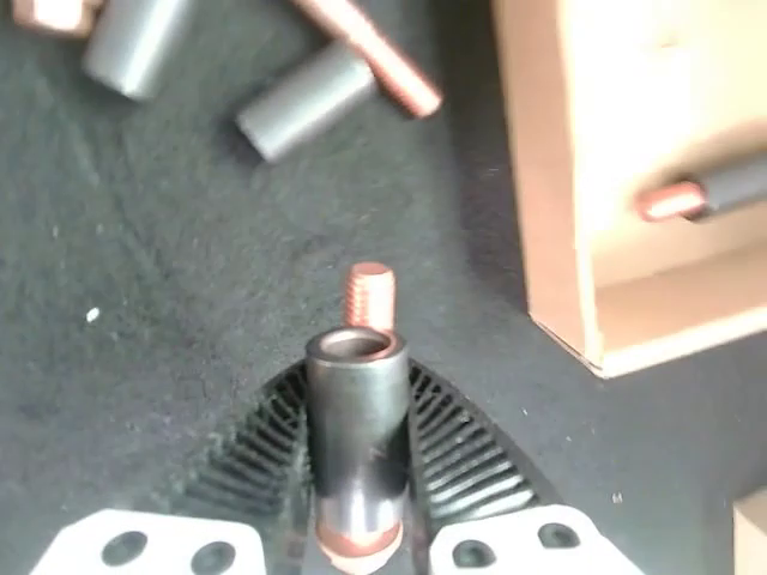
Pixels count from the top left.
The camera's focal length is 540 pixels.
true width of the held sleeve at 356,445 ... 0.7 in
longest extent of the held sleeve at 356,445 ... 1.6 in
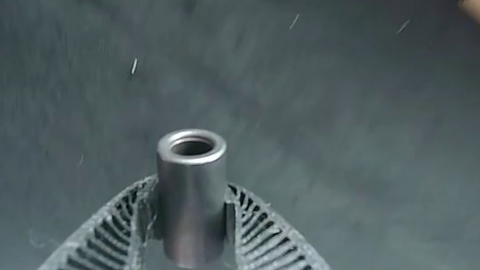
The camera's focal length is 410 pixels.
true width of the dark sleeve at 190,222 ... 1.0 in
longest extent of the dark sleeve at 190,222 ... 1.7 in
